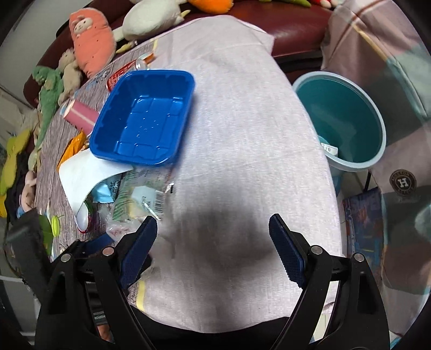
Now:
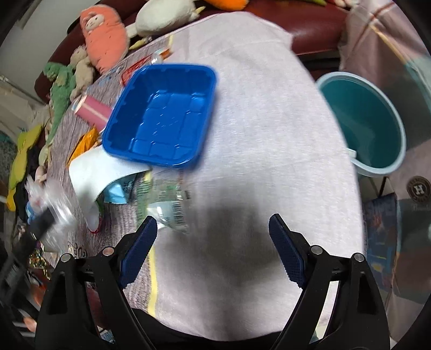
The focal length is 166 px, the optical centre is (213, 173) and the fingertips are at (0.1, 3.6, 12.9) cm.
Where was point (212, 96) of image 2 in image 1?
[189, 100]
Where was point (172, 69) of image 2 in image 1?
[154, 75]
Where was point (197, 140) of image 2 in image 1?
[175, 141]
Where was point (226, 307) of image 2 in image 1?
[215, 301]
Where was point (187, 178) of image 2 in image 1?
[167, 176]
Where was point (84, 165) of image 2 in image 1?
[74, 168]
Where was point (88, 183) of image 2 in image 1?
[77, 185]
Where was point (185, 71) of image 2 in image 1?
[165, 77]
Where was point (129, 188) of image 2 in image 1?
[116, 187]
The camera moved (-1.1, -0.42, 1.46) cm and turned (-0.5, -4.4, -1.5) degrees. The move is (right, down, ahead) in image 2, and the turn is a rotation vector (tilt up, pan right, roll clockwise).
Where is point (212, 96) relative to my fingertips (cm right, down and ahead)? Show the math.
In image 1: (189, 100)
Lens distortion: small
Without the rotation = (189, 100) rotated by (0.5, 4.4, 1.5) degrees = (204, 98)
Shift in x = 204 − 212 = -8 px, too small to triangulate
Depth by eye ≈ 17.4 cm
Right of the camera ≈ -0.1 cm
Down from the camera ≈ -8.8 cm
Offset = (right, down, depth) − fingertips = (-0.1, -8.8, 17.4) − (0.1, 3.6, 12.9) = (-0.2, -12.4, 4.5) cm
Between the fingers? no
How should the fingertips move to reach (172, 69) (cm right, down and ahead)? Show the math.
In image 1: (154, 75)
Lens distortion: too large to triangulate
Depth by eye ≈ 19.3 cm
Right of the camera ≈ -5.6 cm
Down from the camera ≈ -14.4 cm
Offset = (right, down, depth) − fingertips = (-5.6, -14.4, 19.3) − (0.1, 3.6, 12.9) = (-5.7, -18.0, 6.4) cm
Between the fingers? no
